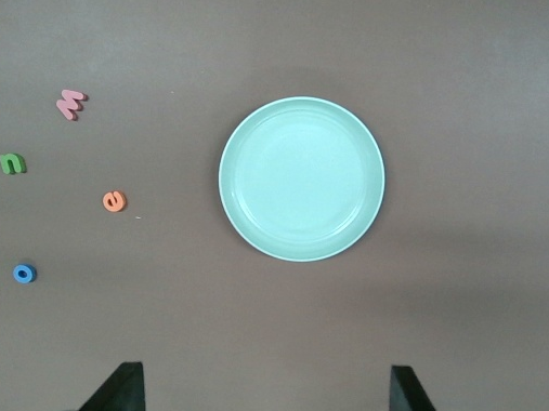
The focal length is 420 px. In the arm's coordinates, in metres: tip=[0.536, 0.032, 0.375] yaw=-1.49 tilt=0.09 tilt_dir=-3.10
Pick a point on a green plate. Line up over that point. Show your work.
Green plate: pixel (301, 177)
Where the gripper would land: (287, 209)
Gap right in the picture ≈ 0.018 m
Gap up in the picture ≈ 0.040 m
Picture right, in the arm's axes = (cos(yaw), sin(yaw)) = (cos(-1.49), sin(-1.49)) = (0.081, -0.997)
Picture up, in the arm's axes = (-sin(yaw), cos(yaw)) = (0.997, 0.081)
Move = gap right * picture right + gap up * picture up = 0.018 * (0.081, -0.997) + 0.040 * (0.997, 0.081) = (0.041, -0.015) m
New position = tip + move = (0.536, 0.032) + (0.041, -0.015) = (0.577, 0.017) m
Distance to move = sqrt(0.041^2 + (-0.015)^2) = 0.044 m
Lined up to begin with (within 0.02 m)? 0.044 >= 0.02, so no
